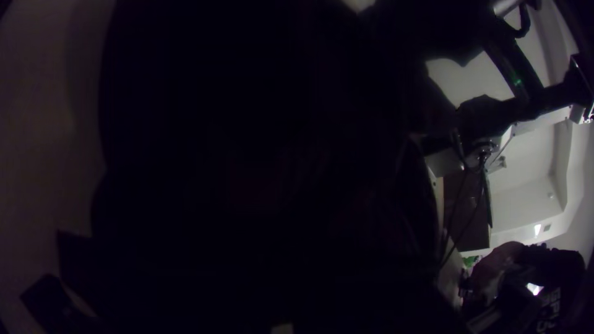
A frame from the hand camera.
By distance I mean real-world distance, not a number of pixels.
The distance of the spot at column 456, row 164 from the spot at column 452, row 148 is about 3.7 cm.
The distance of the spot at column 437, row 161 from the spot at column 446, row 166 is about 2.3 cm.
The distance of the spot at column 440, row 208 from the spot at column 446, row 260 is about 10.0 cm.
